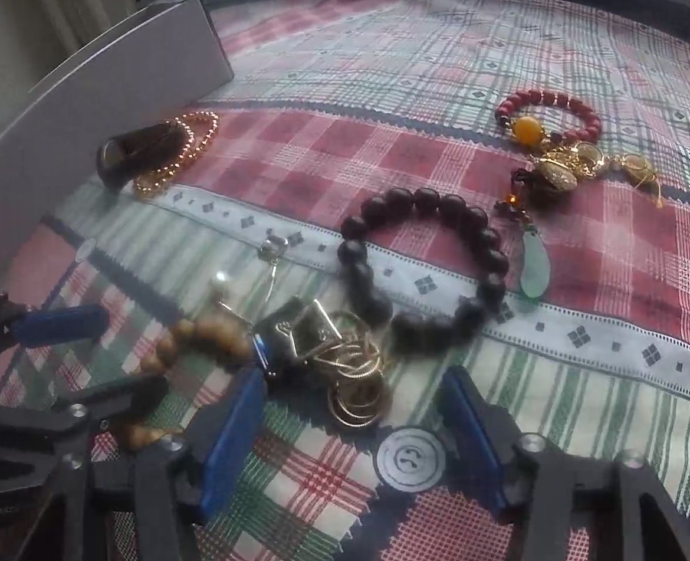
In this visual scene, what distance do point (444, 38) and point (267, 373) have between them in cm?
31.1

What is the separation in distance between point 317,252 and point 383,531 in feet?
0.38

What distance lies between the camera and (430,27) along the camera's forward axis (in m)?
0.29

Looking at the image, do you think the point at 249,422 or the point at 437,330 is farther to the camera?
the point at 437,330

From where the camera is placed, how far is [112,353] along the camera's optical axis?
15.7 centimetres

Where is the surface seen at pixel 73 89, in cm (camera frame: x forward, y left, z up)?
(21.4, 23.6, 16.3)

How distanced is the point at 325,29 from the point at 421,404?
0.39 m

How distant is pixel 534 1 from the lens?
0.28 metres

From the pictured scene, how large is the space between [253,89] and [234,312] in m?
0.22

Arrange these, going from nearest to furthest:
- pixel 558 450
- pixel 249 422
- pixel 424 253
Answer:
pixel 558 450, pixel 249 422, pixel 424 253

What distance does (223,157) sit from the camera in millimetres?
221

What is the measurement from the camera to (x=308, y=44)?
0.32m

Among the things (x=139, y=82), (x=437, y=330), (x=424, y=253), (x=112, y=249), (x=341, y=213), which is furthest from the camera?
(x=139, y=82)

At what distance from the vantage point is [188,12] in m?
0.23

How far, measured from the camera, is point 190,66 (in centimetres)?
27.1

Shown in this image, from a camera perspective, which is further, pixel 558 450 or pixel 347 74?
pixel 347 74

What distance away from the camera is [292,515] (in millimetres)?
102

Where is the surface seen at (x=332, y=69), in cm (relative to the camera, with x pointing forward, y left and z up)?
(26.6, 1.1, 17.6)

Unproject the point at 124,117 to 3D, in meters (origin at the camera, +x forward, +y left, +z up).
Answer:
(0.264, 0.204, 0.149)

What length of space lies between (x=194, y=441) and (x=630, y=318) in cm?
15.4

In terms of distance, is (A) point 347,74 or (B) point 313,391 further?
(A) point 347,74

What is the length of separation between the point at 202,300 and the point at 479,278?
12.3 cm

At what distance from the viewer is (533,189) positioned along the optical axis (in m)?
0.15
